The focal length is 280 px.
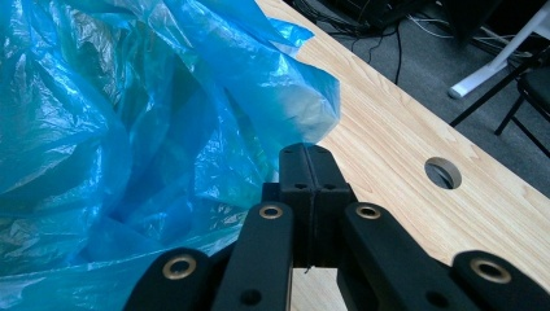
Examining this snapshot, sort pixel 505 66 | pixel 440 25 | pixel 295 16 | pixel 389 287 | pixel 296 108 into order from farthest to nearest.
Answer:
pixel 440 25 → pixel 505 66 → pixel 295 16 → pixel 296 108 → pixel 389 287

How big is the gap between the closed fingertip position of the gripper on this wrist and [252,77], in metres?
0.047

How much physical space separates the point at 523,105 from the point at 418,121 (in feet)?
4.557

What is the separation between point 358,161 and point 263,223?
1.055 ft

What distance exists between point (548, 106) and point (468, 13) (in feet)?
2.660

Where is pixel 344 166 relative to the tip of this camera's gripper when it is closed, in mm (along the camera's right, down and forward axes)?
(81, 8, 251)

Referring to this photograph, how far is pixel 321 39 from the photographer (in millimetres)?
511

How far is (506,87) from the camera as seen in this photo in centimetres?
148.1

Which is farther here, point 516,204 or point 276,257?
point 516,204

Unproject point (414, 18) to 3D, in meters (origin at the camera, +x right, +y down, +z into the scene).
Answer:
(0.877, -0.856, 1.753)

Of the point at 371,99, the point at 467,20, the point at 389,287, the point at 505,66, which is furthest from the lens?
the point at 505,66

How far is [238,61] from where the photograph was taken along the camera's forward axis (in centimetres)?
12.5

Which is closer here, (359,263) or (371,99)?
(359,263)

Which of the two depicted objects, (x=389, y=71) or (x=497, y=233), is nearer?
(x=497, y=233)

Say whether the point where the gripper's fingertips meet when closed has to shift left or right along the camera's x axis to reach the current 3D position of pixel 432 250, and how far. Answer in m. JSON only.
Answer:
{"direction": "right", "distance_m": 0.168}

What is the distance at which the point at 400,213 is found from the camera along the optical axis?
13.15 inches

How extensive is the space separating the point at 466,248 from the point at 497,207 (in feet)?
0.266

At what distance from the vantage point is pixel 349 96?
43.6 centimetres

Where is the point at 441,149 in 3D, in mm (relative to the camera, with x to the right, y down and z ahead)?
(236, -8, 396)

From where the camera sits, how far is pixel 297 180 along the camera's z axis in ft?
0.284

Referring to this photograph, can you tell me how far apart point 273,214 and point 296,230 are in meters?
0.011

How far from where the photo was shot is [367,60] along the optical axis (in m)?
1.486

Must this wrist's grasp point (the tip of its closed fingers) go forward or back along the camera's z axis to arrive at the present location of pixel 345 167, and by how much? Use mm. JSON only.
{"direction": "forward", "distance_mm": 250}

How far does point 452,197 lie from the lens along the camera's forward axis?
1.160 feet

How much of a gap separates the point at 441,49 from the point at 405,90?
0.477 m

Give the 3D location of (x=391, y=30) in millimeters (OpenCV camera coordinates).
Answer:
(689, -739, 1658)

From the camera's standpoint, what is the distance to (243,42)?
12.3 cm
